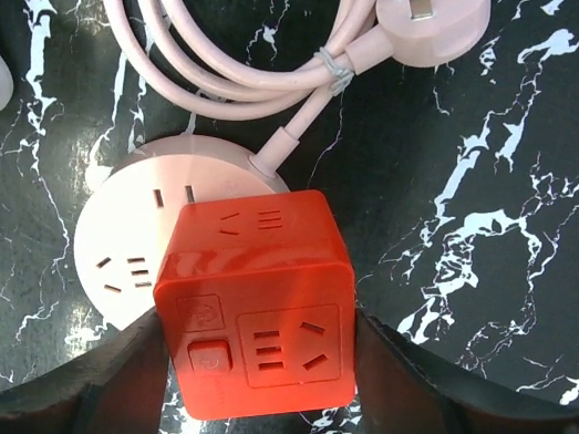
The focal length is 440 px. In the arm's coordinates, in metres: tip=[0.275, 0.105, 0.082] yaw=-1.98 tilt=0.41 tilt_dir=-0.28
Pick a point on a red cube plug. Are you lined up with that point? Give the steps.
Red cube plug: pixel (256, 299)
Where the gripper would land: (261, 313)
Error right in the picture ≈ 0.000 m
Error up in the picture ≈ 0.016 m
Picture right, in the arm's axes = (cos(yaw), sin(yaw)) = (cos(-1.98), sin(-1.98)) = (-0.398, -0.917)
Picture up, in the arm's axes = (-sin(yaw), cos(yaw)) = (0.917, -0.398)
Move = error right · picture right + error up · picture up = 0.000 · (-0.398, -0.917) + 0.016 · (0.917, -0.398) = (0.015, -0.006) m
Target = tip + move = (0.275, 0.105) + (0.015, -0.006) = (0.290, 0.099) m
Length of the move = √(0.015² + (-0.006)²) = 0.016 m
Lined up (within 0.02 m)? 0.016 < 0.02, so yes
